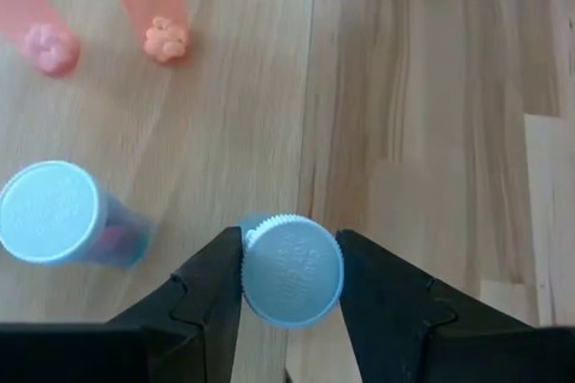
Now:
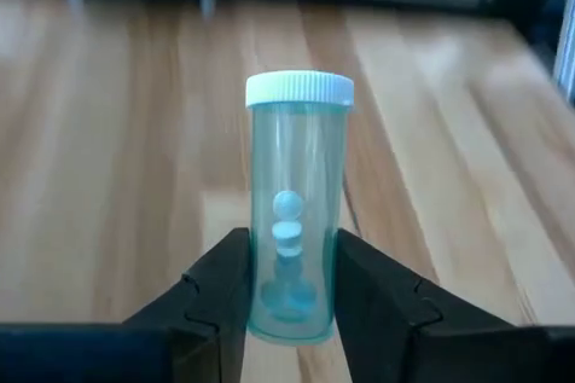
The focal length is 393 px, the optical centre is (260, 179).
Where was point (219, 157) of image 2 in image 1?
[533, 87]
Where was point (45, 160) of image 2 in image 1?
[420, 78]
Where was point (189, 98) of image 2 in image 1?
[509, 35]
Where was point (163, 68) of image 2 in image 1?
[487, 5]
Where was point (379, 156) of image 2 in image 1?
out of view
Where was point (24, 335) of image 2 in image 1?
on the gripper
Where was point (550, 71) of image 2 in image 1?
out of view
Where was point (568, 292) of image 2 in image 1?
out of view
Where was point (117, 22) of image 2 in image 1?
out of view
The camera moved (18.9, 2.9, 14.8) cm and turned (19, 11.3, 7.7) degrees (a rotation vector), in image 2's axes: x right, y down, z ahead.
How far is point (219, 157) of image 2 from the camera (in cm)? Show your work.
Match in image 1: (533, 87)
Lens distortion: small
Without the rotation = (533, 87) rotated by (-19, -11.3, -7.7) degrees = (420, 195)
Disparity in x = 420 - 219 = 201 px
Pixels from centre = 420 - 260 = 160 px
Depth = (focal length × move right - pixels from centre × move ahead) / disparity = (393 × 18.9 - 160 × 14.8) / 201 = (7427.7 - 2368) / 201 = 5059.7 / 201 = 25.2 cm
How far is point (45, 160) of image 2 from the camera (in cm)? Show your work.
Match in image 1: (420, 78)
Lens distortion: small
Without the rotation = (420, 78) rotated by (-19, -11.3, -7.7) degrees = (326, 199)
Disparity in x = 326 - 45 = 281 px
Pixels from centre = 326 - 260 = 66 px
Depth = (focal length × move right - pixels from centre × move ahead) / disparity = (393 × 18.9 - 66 × 14.8) / 281 = (7427.7 - 976.8) / 281 = 6450.9 / 281 = 23.0 cm
